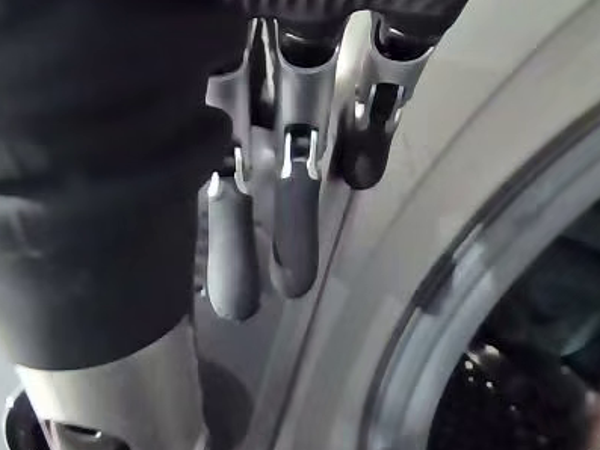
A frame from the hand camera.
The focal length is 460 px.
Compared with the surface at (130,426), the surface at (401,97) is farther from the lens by 7.6 cm.
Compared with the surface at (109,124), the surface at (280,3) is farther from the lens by 2.7 cm.
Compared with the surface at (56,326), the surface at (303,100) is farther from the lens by 7.0 cm.
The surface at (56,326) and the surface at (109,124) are 2.7 cm apart.
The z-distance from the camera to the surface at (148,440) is 6.4 cm.
